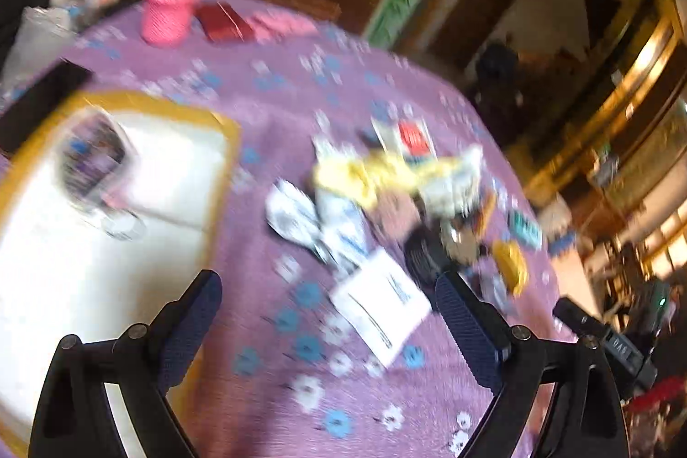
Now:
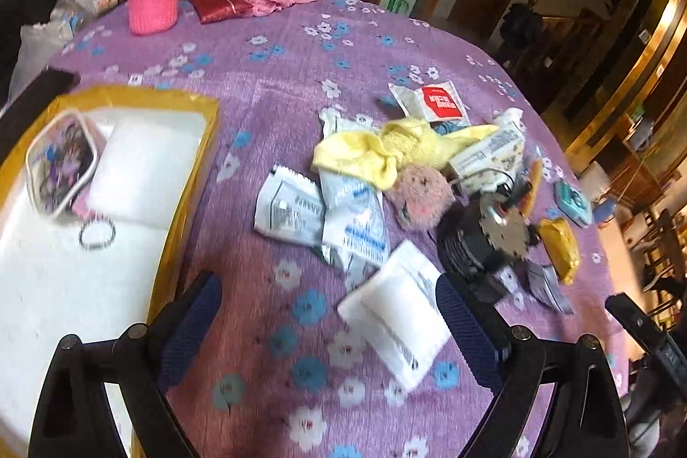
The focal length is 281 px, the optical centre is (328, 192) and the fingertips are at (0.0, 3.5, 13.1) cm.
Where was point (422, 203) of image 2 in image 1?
[394, 219]
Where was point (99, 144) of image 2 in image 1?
[133, 146]
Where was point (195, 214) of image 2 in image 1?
[217, 215]
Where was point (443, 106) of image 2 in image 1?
[415, 142]
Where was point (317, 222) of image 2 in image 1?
[315, 228]
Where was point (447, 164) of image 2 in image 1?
[415, 190]
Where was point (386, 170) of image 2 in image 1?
[367, 191]
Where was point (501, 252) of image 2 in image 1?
[456, 263]
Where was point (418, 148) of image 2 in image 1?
[393, 176]
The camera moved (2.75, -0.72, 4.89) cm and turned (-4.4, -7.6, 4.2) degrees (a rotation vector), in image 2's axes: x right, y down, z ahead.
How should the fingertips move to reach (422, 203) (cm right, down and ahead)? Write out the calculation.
Same point in image 1: (394, 219)
Lens distortion: too large to triangulate
Estimated depth ≈ 19.6 cm
Right of the camera ≈ 6.8 cm
Down from the camera ≈ 0.8 cm
From the fingertips = (right, down, depth) - fingertips = (6.8, 0.8, 19.6) - (0.0, 3.5, 13.1) = (6.8, -2.7, 6.5) cm
Between the fingers? no
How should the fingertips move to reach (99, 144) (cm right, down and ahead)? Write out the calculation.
Same point in image 1: (133, 146)
Lens distortion: too large to triangulate
Estimated depth ≈ 14.5 cm
Right of the camera ≈ -16.0 cm
Down from the camera ≈ -3.4 cm
From the fingertips = (right, down, depth) - fingertips = (-16.0, -3.4, 14.5) - (0.0, 3.5, 13.1) = (-16.0, -6.9, 1.4) cm
Between the fingers? no
